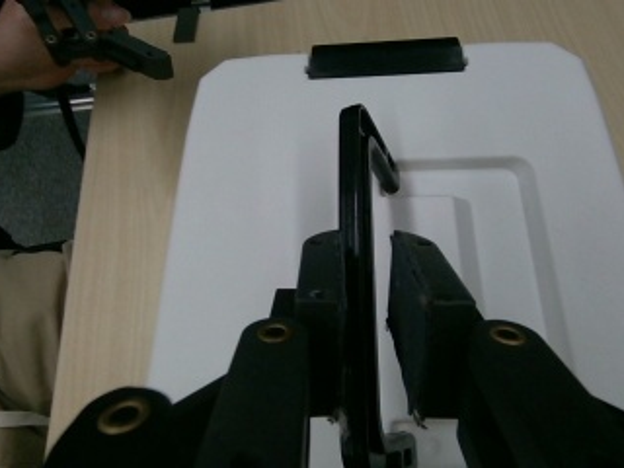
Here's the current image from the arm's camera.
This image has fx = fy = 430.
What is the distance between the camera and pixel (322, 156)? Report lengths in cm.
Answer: 17.1
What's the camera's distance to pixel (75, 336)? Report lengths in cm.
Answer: 30.5
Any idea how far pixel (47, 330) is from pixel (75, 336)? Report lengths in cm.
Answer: 10.9
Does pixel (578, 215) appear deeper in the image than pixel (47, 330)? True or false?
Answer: False
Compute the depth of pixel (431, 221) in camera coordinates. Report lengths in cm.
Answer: 16.2
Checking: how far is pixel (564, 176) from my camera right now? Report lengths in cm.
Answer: 16.0
